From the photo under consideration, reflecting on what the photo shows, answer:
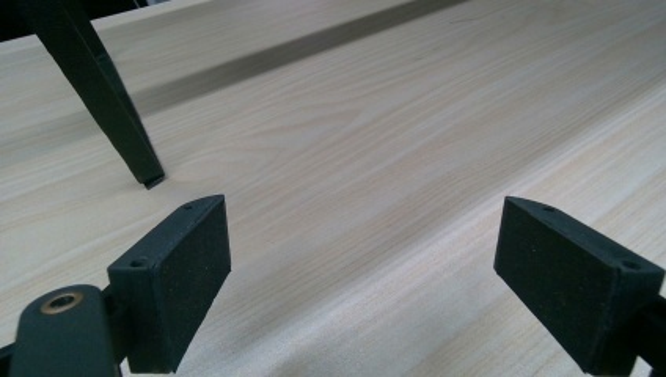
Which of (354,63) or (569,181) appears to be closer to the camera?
(569,181)

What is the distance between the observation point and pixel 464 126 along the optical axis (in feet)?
0.80

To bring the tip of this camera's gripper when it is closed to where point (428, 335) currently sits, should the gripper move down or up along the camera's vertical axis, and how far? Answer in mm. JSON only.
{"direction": "down", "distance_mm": 53}

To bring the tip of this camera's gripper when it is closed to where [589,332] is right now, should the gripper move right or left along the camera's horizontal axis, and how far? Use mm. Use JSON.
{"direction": "right", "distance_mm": 44}

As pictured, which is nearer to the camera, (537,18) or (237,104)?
(237,104)

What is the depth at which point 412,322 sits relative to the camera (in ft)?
0.47

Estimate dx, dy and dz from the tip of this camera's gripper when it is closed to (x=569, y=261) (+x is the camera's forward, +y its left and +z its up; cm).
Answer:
(-3.9, -4.2, -0.9)

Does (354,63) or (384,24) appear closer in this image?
(354,63)

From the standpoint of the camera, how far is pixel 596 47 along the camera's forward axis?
1.073 ft

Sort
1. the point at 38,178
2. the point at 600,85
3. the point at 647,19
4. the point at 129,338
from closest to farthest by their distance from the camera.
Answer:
the point at 129,338, the point at 38,178, the point at 600,85, the point at 647,19

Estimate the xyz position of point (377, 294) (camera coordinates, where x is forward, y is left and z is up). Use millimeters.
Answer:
(154, -20, -48)

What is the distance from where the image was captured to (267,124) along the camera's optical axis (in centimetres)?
25.9

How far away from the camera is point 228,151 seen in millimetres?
237

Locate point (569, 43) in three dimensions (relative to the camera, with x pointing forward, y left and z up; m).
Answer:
(0.338, -0.236, 0.146)

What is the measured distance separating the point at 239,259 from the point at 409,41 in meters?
0.30

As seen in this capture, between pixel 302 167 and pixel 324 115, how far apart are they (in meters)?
0.06

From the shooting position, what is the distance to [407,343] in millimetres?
138

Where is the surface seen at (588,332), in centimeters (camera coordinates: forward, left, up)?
(7.1, -5.3, -3.0)

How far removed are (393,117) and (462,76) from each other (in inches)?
3.58

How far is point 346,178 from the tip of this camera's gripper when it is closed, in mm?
98

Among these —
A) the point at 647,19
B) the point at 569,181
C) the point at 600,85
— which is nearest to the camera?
the point at 569,181

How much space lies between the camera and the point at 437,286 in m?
0.15

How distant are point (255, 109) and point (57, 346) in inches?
9.59

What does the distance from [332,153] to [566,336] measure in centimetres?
17.1

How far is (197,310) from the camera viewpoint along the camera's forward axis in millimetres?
80

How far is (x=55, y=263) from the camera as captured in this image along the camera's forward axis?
176 millimetres

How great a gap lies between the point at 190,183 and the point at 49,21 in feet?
0.34
